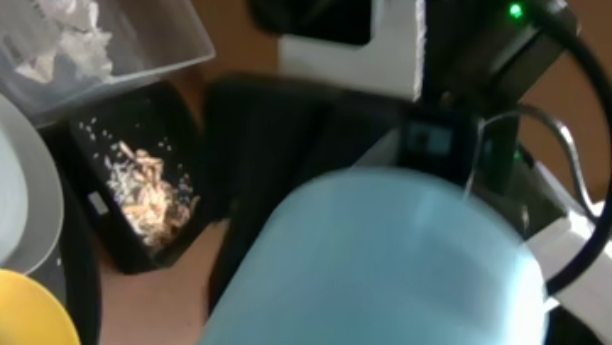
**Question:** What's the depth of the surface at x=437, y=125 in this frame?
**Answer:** Somewhere near 186 mm.

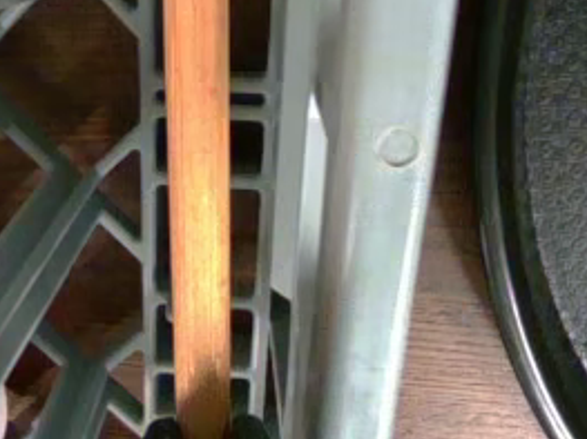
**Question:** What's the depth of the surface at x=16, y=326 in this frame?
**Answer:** Somewhere near 110 mm.

